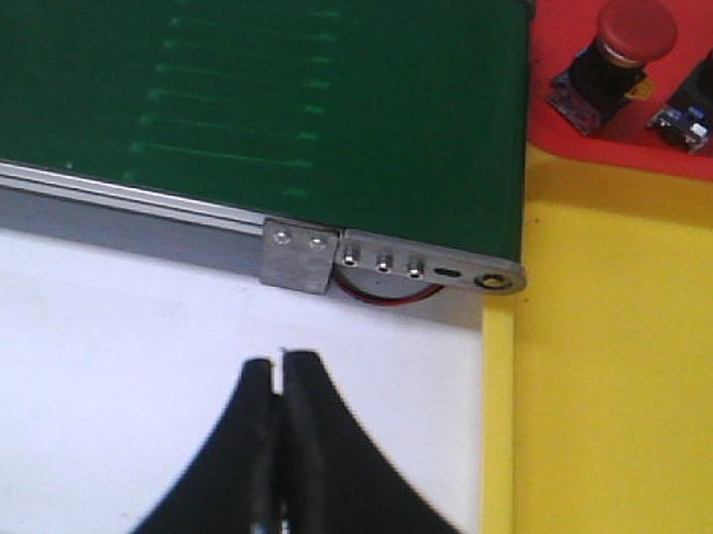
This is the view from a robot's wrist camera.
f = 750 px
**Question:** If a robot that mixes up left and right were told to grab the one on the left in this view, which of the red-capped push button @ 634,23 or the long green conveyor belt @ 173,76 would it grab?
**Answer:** The red-capped push button.

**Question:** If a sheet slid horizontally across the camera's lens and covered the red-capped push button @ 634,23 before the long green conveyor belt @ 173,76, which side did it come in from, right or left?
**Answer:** Right.

